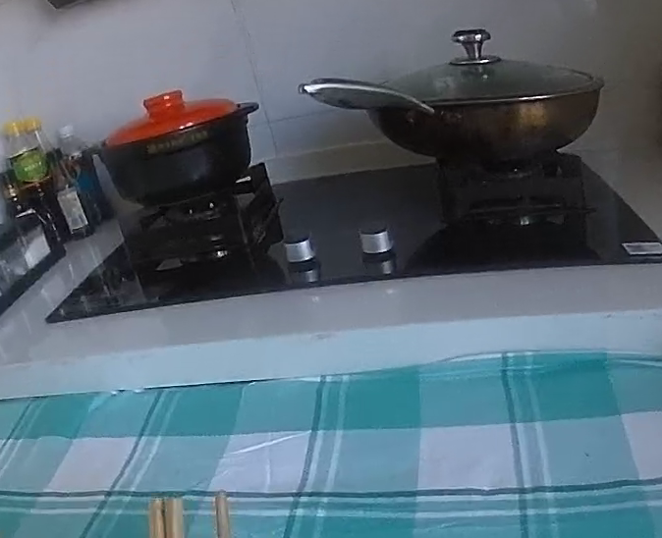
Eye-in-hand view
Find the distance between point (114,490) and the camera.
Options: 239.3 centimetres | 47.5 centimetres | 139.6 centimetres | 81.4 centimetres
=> 47.5 centimetres
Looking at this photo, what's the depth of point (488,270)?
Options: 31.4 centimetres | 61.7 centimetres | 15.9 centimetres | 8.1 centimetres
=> 61.7 centimetres
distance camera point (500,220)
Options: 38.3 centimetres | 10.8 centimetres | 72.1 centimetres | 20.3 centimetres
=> 72.1 centimetres
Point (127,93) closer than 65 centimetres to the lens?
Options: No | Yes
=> No
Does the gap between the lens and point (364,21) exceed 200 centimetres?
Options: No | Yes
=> No
